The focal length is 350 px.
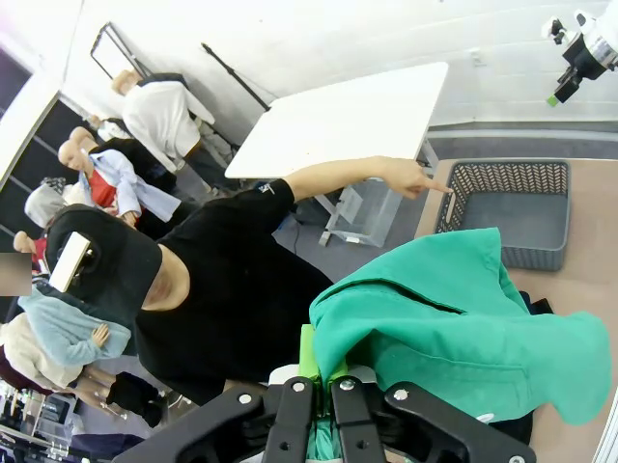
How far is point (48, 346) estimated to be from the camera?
1.351m

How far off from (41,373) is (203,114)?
2663 mm

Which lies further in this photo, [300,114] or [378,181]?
[378,181]

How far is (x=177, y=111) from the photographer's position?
9.206ft

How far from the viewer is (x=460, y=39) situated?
4.916 ft

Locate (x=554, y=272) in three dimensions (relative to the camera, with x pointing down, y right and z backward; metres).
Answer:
(0.083, 0.533, -0.629)

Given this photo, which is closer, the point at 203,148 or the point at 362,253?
the point at 362,253

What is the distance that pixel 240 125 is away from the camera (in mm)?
3571

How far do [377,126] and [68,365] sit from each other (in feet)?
6.082

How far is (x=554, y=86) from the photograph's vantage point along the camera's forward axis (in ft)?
4.638

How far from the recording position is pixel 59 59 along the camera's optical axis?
358.3 cm

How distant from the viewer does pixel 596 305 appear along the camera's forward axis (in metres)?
0.533

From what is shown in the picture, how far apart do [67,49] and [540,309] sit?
201.84 inches

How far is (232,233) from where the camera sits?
717 mm

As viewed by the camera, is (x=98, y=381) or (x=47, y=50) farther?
(x=47, y=50)

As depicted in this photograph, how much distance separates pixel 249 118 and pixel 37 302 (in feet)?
8.515

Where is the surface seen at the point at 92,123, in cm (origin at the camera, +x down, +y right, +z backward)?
(-203.5, -401.3, -536.5)

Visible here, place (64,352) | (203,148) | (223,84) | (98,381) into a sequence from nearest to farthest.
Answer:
(64,352)
(98,381)
(223,84)
(203,148)

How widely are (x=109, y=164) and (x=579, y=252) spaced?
2.348 metres

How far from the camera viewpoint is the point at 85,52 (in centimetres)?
319.9

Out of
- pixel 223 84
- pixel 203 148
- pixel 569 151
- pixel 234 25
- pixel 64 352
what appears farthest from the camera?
pixel 203 148

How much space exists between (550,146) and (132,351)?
2678 mm

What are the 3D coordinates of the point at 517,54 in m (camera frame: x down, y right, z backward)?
(-0.912, 1.051, -1.388)
